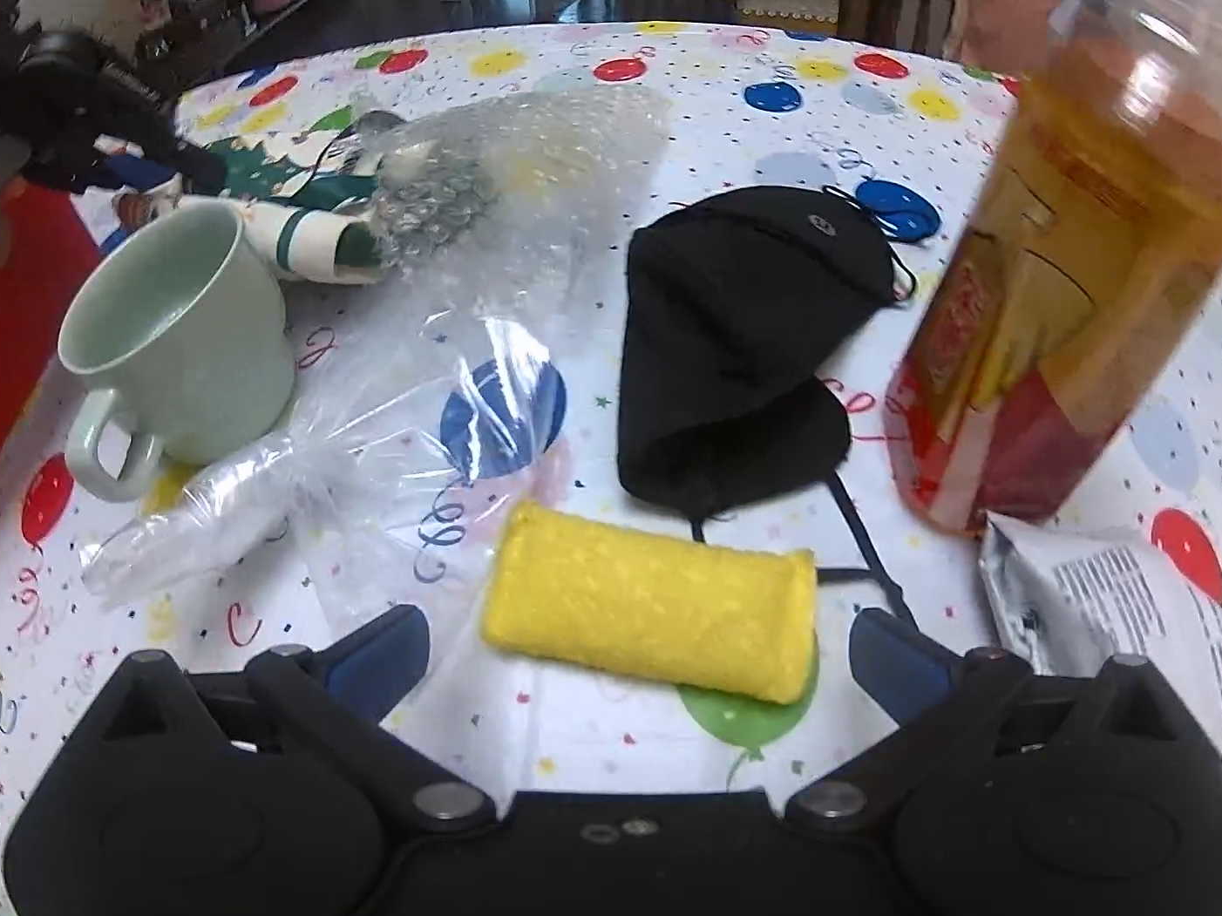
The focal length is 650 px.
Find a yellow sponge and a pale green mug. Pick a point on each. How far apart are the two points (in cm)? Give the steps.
Yellow sponge: pixel (624, 600), depth ~ 16.5 cm
Pale green mug: pixel (174, 341), depth ~ 15.8 cm
Offset across the image ~ 15.6 cm
Depth offset = 16.5 - 15.8 = 0.7 cm
Straight-line distance = sqrt(offset across the image**2 + depth offset**2) = sqrt(15.6**2 + 0.7**2) = 15.6 cm
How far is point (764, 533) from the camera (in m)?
0.196
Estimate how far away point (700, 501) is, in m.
0.197
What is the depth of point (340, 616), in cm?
18.3
